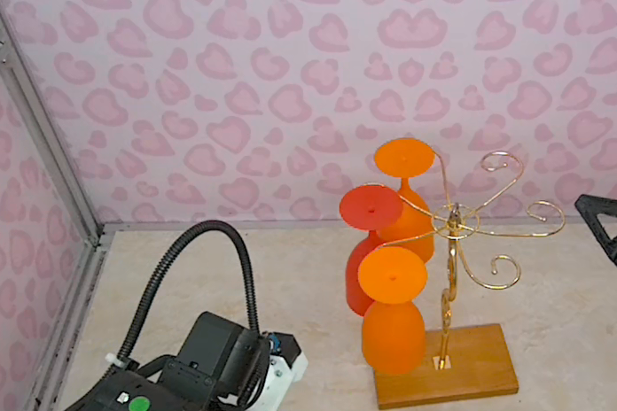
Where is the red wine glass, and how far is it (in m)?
(373, 209), 0.778 m
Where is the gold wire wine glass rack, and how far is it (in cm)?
(456, 225), 78.8 cm
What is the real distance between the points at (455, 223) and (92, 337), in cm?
64.8
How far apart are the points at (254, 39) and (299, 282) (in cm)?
40.2
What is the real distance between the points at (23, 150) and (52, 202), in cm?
11.7
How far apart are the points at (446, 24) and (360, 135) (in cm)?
23.4
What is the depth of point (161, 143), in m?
1.127
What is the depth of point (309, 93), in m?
1.064
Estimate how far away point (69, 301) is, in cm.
117.9
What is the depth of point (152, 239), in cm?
121.5
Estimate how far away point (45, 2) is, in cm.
93.7
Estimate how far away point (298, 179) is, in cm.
118.3
